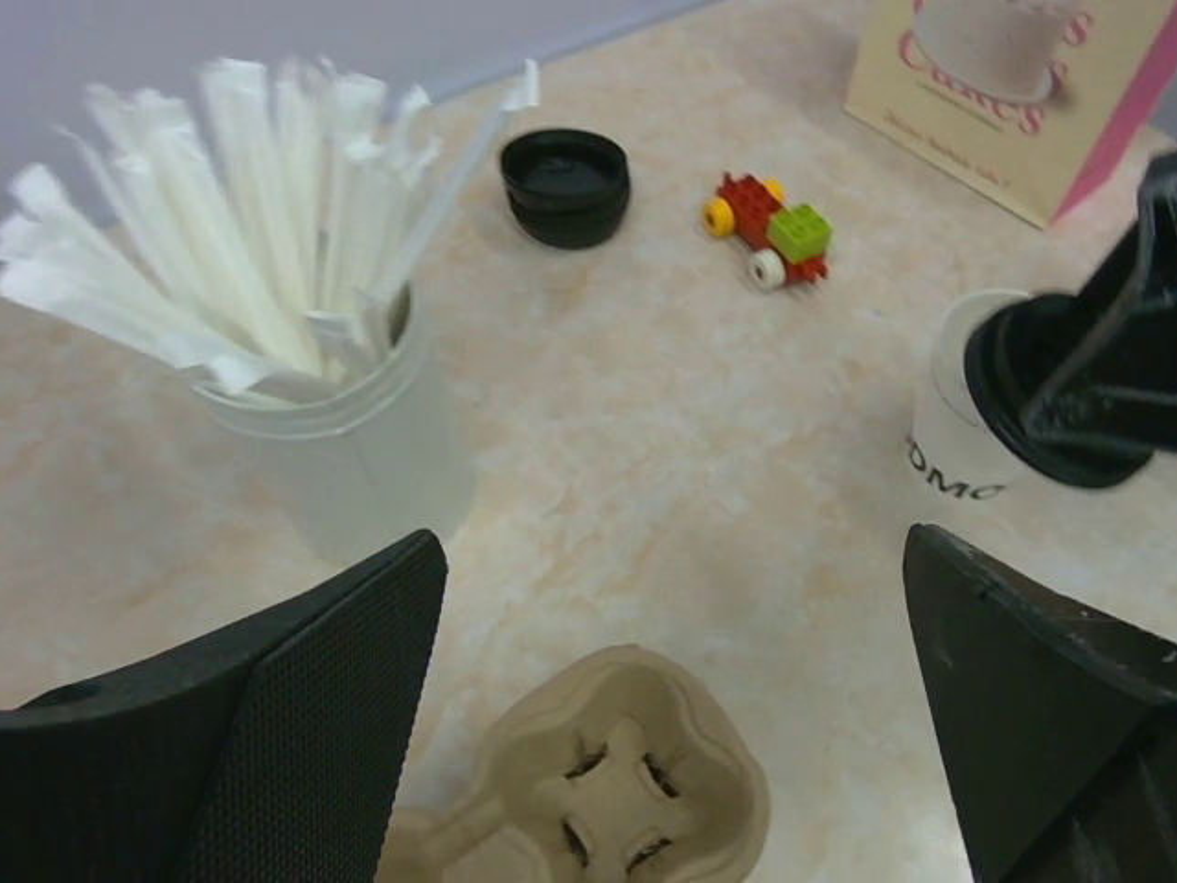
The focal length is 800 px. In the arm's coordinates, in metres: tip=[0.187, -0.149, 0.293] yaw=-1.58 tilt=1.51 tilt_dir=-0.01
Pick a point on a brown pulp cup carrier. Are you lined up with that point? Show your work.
Brown pulp cup carrier: pixel (618, 791)
Going straight down, the gripper lands at: (658, 820)
Offset right in the image ≈ -0.017 m
Offset up in the image ≈ 0.011 m
Image right, in the arm's axes = (cos(yaw), sin(yaw)) = (cos(-1.58), sin(-1.58)) = (-0.009, -1.000)
Image up, in the arm's axes = (-sin(yaw), cos(yaw)) = (1.000, -0.009)
Move = offset right · image right + offset up · image up = -0.017 · (-0.009, -1.000) + 0.011 · (1.000, -0.009) = (0.011, 0.017) m
Target = tip + move = (0.187, -0.149) + (0.011, 0.017) = (0.198, -0.132) m
Distance to move = √(0.011² + 0.017²) = 0.02025 m
Lined up (within 0.02 m)? 0.02025 ≥ 0.02, so no
